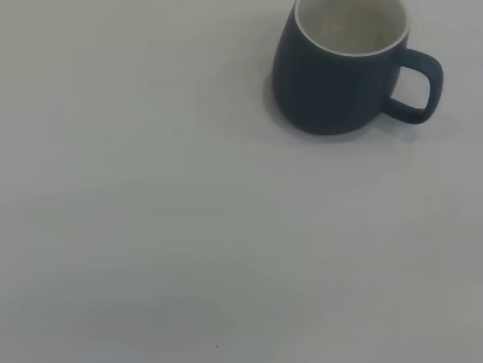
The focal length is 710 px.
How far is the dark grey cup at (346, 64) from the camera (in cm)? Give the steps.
Physical size ≈ 10.9 cm
Edges: (273, 64), (440, 64)
Apparent size = 440 - 273 = 167 px
Depth = focal length · physical size / apparent size = 710 · 10.9 / 167 = 46.3 cm
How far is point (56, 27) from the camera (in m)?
0.556
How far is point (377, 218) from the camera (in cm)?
48.7
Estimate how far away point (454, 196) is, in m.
0.495
